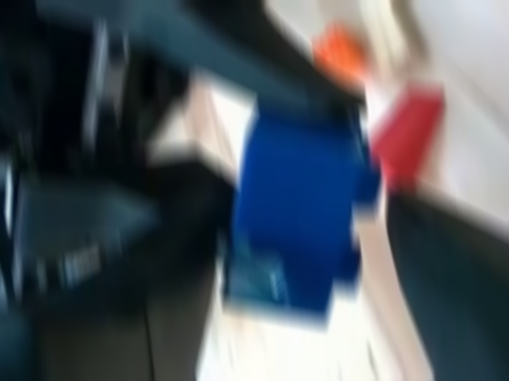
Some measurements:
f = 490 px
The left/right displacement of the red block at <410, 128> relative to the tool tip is 3.1 inches to the right.
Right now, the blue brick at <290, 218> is 0.7 inches from the gripper tips.
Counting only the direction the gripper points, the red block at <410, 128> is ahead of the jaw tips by 6.8 inches.
